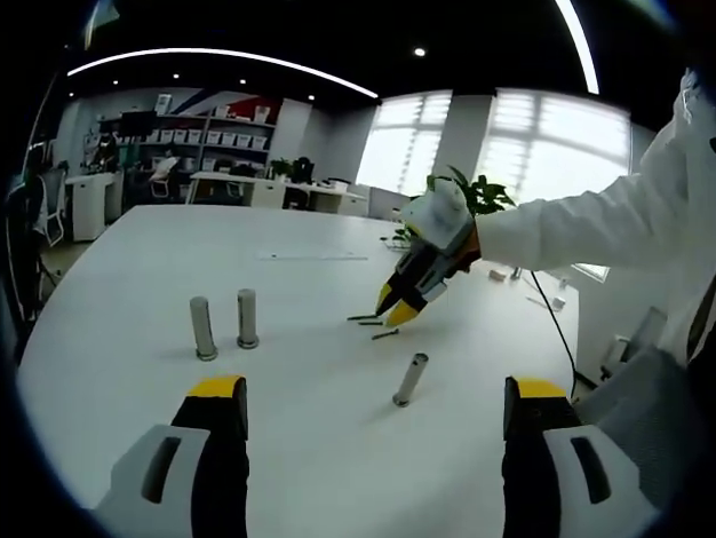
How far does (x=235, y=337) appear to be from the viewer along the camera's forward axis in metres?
0.250

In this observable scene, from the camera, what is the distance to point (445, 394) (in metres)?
0.237

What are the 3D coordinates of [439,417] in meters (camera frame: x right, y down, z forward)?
(0.082, 0.152, 0.204)

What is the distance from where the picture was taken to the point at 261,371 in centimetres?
21.5

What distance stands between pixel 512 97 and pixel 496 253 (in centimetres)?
310.9

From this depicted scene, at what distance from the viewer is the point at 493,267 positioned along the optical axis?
1039mm

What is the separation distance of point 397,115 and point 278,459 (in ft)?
14.723

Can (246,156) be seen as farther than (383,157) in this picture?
Yes

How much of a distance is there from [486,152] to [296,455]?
307.2 centimetres

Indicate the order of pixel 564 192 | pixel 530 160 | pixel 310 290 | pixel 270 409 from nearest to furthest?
1. pixel 270 409
2. pixel 310 290
3. pixel 564 192
4. pixel 530 160

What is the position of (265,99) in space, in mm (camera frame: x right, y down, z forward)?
(-2133, -3828, 4179)

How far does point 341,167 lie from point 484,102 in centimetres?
325.3

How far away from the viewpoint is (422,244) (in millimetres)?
320

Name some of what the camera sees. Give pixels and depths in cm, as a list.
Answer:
- table [334, 455]: 14.9 cm

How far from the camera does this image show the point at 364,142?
13.816ft

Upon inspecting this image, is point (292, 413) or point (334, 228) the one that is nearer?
point (292, 413)

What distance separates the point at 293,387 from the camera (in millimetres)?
208

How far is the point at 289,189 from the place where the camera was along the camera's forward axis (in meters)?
3.797
